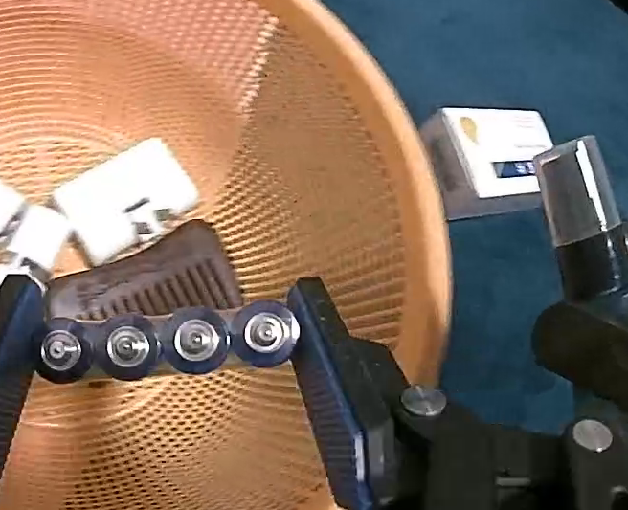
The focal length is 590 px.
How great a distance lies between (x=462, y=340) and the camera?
349 mm

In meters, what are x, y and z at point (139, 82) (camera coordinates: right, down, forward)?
(-0.088, -0.087, 0.281)

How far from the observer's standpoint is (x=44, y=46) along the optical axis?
0.828 feet

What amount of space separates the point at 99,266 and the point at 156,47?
11.1 cm

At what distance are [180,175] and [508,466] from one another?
0.23 m

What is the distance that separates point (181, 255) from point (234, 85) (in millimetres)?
87

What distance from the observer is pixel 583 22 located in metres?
0.59

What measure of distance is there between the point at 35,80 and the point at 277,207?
0.451 feet

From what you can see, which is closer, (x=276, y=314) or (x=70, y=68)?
(x=276, y=314)

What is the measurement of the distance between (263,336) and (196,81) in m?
0.20

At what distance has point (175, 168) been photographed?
0.922 feet

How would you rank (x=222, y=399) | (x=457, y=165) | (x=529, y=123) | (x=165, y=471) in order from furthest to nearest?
(x=529, y=123) → (x=457, y=165) → (x=222, y=399) → (x=165, y=471)

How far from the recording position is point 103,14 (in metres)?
0.25

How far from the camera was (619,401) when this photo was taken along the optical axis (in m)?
0.13

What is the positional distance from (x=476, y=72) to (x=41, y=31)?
0.34 metres

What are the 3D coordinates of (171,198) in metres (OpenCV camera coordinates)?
(-0.068, -0.027, 0.275)

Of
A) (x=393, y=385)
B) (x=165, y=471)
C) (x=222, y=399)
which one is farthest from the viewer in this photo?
(x=222, y=399)

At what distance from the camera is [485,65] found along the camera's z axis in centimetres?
46.3

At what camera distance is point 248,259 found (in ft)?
0.96

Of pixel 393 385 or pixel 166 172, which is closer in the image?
pixel 393 385

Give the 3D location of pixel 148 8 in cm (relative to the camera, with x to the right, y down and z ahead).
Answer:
(-7.5, -11.5, 25.0)

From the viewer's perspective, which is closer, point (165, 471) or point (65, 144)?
point (165, 471)

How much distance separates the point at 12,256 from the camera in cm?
22.5
